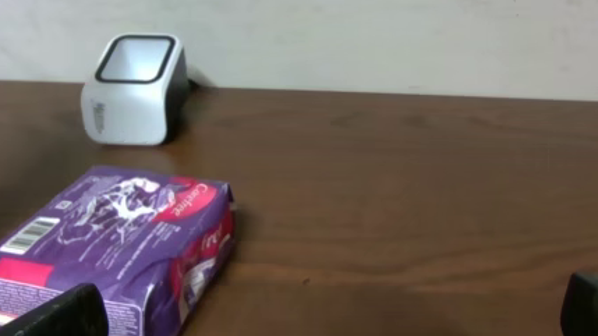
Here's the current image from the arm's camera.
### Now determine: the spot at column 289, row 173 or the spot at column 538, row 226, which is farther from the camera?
The spot at column 289, row 173.

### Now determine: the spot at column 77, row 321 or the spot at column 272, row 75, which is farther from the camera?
The spot at column 272, row 75.

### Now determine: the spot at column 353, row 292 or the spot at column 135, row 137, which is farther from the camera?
The spot at column 135, row 137.

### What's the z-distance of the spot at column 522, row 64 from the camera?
Around 55.9 cm.

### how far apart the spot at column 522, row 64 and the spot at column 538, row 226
Around 27.6 cm.

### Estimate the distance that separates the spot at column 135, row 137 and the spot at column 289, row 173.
Around 16.9 cm.

